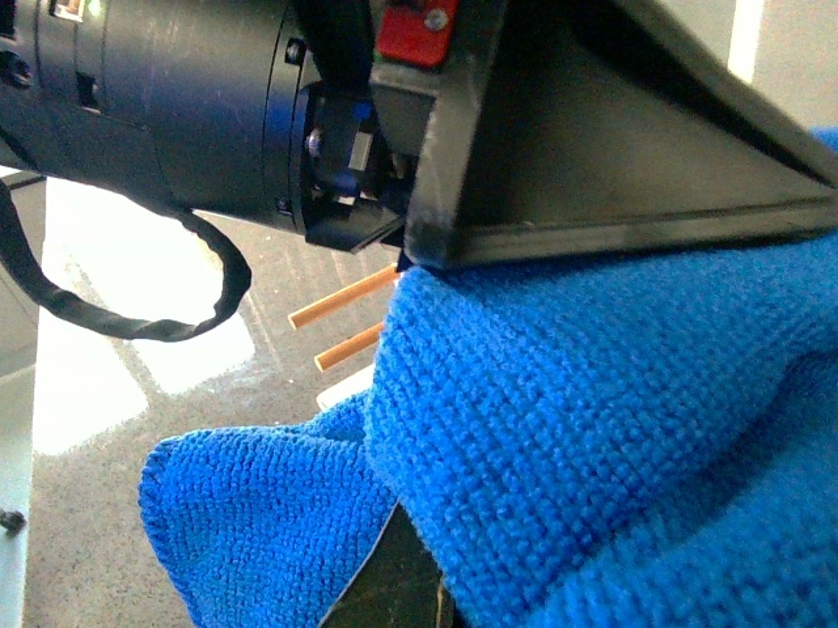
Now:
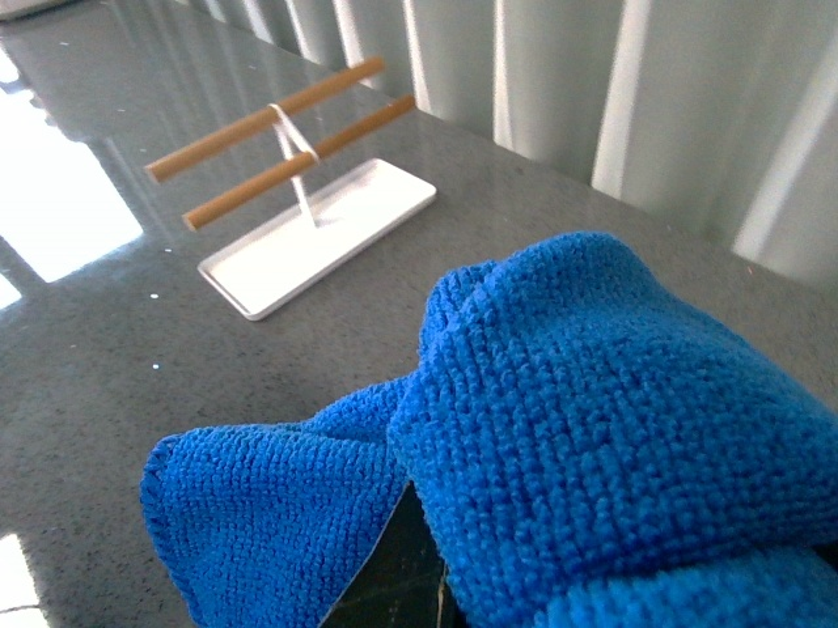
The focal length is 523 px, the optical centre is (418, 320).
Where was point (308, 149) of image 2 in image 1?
hidden
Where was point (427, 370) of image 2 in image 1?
moved
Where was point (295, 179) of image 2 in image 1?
hidden
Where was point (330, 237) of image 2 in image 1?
hidden
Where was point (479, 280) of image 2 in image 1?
moved
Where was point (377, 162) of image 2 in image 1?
hidden
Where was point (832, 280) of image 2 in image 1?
out of view
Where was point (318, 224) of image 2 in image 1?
hidden
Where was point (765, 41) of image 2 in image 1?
out of view
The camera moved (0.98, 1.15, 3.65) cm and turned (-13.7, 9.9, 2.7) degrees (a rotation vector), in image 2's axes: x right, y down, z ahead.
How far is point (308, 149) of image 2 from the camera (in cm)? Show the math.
Same point in image 1: hidden, so can't triangulate
Estimated depth ≈ 47.0 cm
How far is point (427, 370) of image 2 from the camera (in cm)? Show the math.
Same point in image 1: it moved, so can't triangulate
Estimated depth ≈ 6.9 cm
